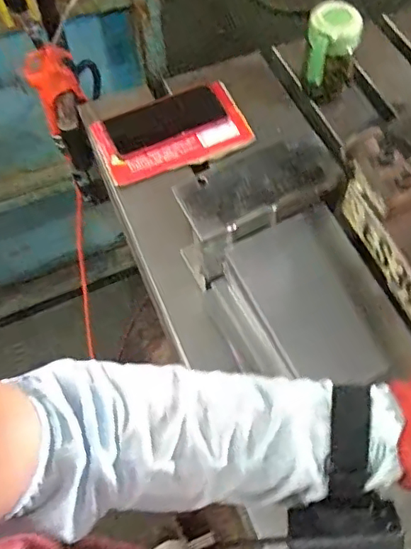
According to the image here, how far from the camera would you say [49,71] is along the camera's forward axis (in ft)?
2.48

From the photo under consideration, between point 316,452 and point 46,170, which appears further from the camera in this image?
point 46,170

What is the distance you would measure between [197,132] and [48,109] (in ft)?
0.77

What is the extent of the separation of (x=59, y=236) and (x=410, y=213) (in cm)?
108.7

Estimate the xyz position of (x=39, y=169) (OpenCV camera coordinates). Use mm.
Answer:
(-373, -238, 1270)

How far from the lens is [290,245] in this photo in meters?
0.57

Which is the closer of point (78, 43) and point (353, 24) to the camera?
point (353, 24)

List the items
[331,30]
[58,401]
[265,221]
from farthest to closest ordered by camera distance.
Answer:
[331,30] > [265,221] > [58,401]

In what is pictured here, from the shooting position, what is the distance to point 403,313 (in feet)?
1.83

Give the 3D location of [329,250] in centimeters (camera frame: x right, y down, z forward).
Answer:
(13.1, -2.6, 56.5)

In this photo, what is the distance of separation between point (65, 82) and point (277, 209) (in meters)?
0.41

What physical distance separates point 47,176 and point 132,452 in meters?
1.05

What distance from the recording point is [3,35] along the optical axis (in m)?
0.95

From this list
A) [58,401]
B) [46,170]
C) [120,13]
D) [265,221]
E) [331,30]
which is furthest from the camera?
[46,170]

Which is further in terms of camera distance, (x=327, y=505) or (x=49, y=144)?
(x=49, y=144)

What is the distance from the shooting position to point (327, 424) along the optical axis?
335 millimetres

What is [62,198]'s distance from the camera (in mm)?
1320

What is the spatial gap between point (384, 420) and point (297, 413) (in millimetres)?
52

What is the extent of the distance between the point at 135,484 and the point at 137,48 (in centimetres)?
90.9

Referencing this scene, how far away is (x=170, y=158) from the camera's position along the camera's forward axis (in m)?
0.74

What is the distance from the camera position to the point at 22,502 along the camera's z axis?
0.31 meters

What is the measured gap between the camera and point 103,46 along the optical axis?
40.58 inches

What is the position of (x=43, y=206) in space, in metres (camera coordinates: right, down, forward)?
(-0.377, -0.161, 1.323)
